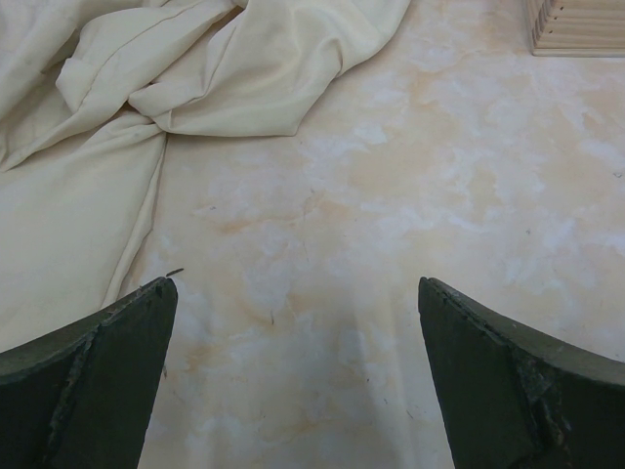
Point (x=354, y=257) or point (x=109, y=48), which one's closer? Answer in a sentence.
Out of point (x=109, y=48) and point (x=354, y=257), closest to the camera is point (x=354, y=257).
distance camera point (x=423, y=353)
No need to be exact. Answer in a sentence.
From the lens, point (x=423, y=353) is about 193 millimeters away.
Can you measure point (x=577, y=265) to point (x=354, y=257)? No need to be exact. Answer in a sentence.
Point (x=577, y=265) and point (x=354, y=257) sit about 108 millimeters from each other.
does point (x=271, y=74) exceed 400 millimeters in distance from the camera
no
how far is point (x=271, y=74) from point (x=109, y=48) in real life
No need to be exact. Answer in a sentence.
Between point (x=109, y=48) and point (x=271, y=74), the distance is 103 millimeters.
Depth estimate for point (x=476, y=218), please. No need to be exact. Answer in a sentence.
The depth of point (x=476, y=218) is 226 millimeters.
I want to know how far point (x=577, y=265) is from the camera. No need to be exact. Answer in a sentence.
In this image, the depth of point (x=577, y=265) is roughly 209 millimeters.
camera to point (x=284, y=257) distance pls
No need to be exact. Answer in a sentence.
The camera is separated from point (x=284, y=257) by 222 millimeters.
